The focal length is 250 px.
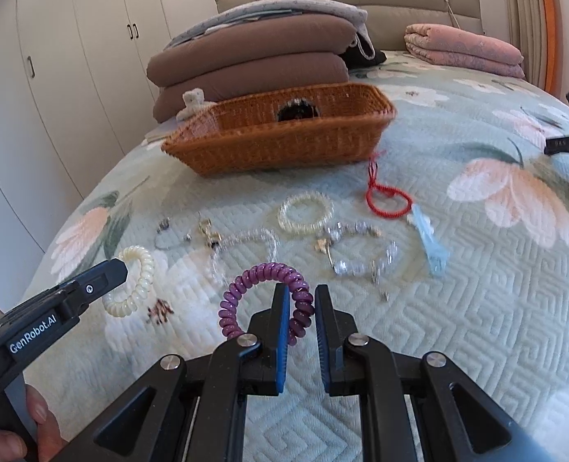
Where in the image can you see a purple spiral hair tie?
(253, 278)

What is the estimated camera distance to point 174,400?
0.053 meters

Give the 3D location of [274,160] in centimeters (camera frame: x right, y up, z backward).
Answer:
(-1.2, 8.2, -28.6)

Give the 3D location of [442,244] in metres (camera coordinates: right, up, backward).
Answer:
(0.126, -0.011, -0.174)

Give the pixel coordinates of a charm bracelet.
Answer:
(360, 257)

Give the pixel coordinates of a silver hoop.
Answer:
(171, 237)

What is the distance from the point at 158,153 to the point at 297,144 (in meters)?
0.368

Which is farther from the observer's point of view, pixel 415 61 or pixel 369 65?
pixel 415 61

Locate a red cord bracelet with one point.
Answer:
(385, 200)

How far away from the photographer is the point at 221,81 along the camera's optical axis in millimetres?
606

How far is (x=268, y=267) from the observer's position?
0.462 ft

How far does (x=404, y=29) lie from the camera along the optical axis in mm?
1094

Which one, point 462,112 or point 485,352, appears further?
point 462,112

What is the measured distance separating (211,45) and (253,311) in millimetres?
714

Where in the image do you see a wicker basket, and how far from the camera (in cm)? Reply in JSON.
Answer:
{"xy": [278, 146], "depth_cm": 26.4}

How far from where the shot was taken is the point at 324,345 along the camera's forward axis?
8.0cm

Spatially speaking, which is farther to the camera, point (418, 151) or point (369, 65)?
point (369, 65)

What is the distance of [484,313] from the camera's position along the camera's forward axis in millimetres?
124

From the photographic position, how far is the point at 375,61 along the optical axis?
0.788m

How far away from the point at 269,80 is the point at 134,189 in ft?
1.512

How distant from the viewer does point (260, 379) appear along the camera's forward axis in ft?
0.215

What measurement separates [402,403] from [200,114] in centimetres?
43.0

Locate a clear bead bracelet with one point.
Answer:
[306,214]
